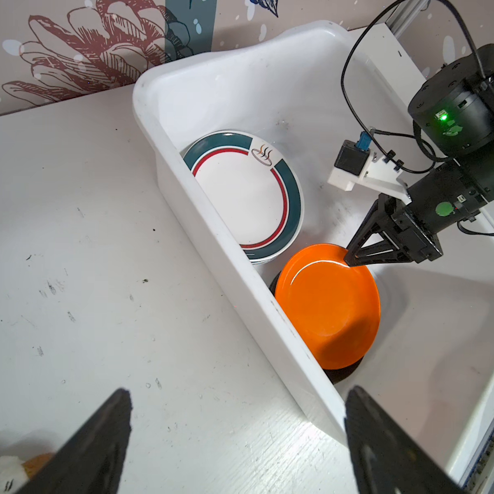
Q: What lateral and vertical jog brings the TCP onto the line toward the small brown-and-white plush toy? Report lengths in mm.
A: Left 191 millimeters / down 178 millimeters.
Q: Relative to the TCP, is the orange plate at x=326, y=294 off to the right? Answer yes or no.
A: Yes.
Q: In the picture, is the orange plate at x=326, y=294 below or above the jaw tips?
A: Above.
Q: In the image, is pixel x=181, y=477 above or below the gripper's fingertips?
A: Below.
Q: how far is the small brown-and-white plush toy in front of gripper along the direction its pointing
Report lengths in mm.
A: 66 millimeters.
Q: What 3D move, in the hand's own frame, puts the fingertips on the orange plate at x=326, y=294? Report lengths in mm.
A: Right 127 millimeters / down 148 millimeters / forward 253 millimeters.
